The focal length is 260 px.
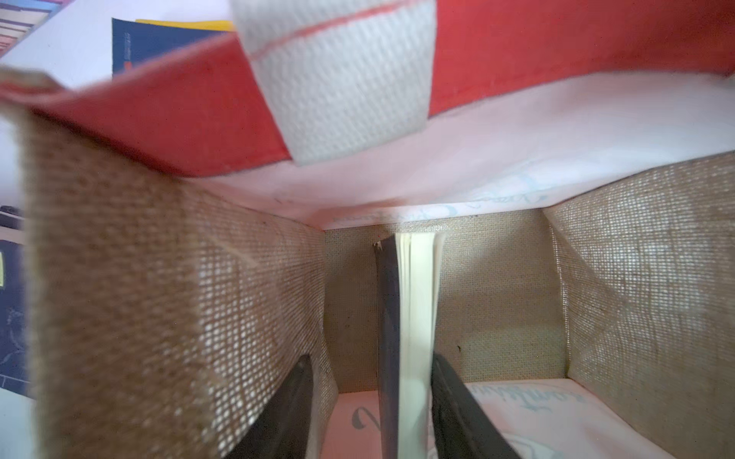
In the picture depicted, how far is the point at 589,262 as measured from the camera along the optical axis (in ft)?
0.705

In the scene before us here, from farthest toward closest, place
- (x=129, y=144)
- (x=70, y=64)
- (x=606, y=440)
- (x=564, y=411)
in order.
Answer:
(x=70, y=64) → (x=564, y=411) → (x=606, y=440) → (x=129, y=144)

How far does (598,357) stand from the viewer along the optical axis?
8.52 inches

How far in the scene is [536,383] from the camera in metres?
0.248

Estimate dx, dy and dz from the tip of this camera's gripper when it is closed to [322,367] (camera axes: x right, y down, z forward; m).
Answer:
(-0.043, 0.073, 0.144)

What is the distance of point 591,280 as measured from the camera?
0.711 ft

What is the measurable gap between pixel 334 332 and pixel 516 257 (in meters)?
0.206

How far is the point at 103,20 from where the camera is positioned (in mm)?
316

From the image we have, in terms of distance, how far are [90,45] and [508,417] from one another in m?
0.588

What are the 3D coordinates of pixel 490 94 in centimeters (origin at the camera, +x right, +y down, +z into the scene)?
(3.1, -3.1, 6.5)

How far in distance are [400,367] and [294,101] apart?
0.261 ft

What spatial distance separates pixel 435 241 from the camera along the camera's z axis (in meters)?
0.085

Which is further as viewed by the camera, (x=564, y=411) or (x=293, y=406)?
(x=564, y=411)

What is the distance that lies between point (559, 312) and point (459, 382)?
0.839ft

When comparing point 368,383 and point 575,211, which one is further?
point 368,383

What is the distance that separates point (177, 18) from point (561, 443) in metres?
0.553

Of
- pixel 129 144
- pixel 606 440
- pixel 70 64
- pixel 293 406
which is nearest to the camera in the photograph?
pixel 129 144

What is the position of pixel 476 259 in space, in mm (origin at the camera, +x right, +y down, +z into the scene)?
(114, 34, 273)

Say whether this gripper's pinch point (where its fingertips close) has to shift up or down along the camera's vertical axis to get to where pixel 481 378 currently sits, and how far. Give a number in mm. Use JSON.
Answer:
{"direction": "down", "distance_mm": 96}

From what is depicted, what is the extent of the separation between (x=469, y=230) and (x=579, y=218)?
0.300 ft

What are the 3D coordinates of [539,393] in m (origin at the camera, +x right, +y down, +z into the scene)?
(0.155, 0.143, 0.234)

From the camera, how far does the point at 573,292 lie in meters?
0.248

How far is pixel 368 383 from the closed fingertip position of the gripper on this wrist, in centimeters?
19.7

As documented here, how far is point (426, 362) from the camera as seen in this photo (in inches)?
3.32

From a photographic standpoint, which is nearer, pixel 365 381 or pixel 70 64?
pixel 365 381

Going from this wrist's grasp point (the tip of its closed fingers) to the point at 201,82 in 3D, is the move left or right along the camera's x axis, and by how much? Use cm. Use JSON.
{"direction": "left", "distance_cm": 3.0}

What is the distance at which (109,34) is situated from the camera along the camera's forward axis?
1.029ft
